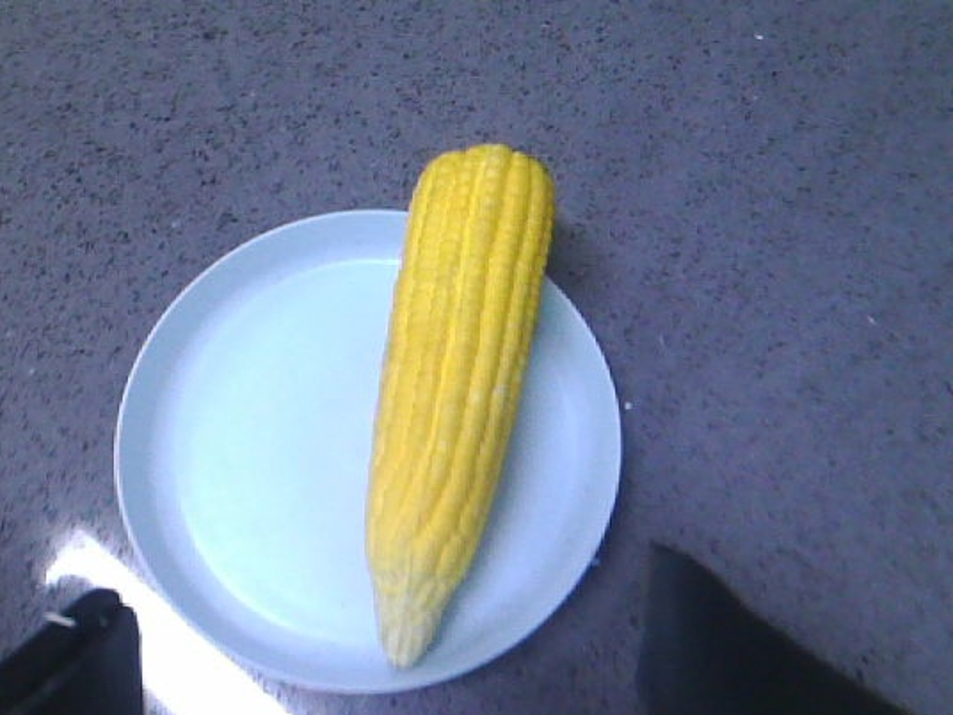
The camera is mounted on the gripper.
Which of the plate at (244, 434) and the corn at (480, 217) is closer to the fingertips?
a) the corn
b) the plate
a)
